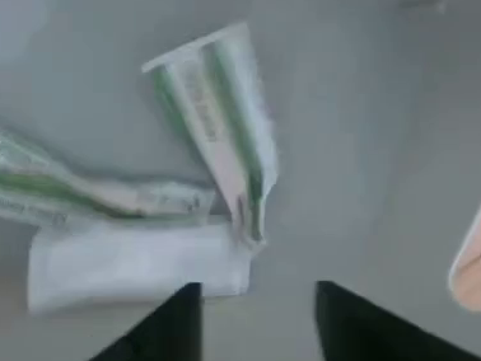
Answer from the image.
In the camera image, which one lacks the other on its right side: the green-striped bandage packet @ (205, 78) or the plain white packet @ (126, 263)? The green-striped bandage packet.
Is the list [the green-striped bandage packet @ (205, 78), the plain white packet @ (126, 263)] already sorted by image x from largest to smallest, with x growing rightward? Yes.
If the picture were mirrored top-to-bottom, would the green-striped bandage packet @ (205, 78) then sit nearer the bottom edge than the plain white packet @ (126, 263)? Yes.
